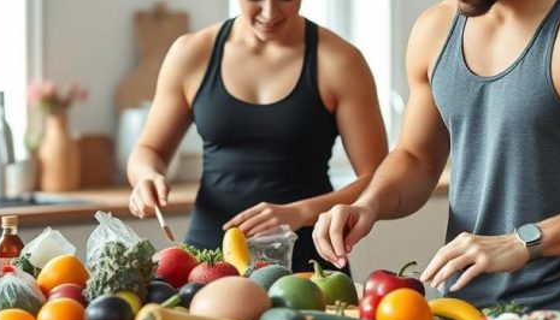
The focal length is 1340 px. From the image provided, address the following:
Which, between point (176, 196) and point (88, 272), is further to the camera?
point (176, 196)

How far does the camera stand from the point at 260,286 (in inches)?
73.1

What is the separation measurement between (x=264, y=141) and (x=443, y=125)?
0.58 meters

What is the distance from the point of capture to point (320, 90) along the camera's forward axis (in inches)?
120

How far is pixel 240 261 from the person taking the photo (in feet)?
7.70

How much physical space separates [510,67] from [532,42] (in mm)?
59

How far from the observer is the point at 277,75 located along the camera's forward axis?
305 centimetres

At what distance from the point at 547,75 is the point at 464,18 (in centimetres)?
26

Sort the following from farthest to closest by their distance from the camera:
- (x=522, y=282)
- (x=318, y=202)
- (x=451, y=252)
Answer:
1. (x=318, y=202)
2. (x=522, y=282)
3. (x=451, y=252)

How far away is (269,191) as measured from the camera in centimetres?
305

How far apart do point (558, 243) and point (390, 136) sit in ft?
14.8

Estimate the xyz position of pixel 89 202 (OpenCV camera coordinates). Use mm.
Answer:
(-674, 151, 4762)

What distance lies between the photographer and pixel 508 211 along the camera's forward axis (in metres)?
2.25

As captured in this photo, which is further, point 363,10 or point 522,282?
point 363,10

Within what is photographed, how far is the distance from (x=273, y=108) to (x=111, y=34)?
8.19 ft

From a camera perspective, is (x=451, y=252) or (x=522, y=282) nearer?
(x=451, y=252)

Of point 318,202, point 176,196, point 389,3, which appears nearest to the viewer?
point 318,202

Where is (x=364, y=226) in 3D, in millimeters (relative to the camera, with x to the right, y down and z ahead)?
(143, 113, 2269)

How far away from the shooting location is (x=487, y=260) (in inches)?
74.0

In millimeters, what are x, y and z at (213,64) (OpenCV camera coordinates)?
(-154, -222, 3103)

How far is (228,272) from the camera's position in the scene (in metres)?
2.11

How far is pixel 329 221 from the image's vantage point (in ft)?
7.33

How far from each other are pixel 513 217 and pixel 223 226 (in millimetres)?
826
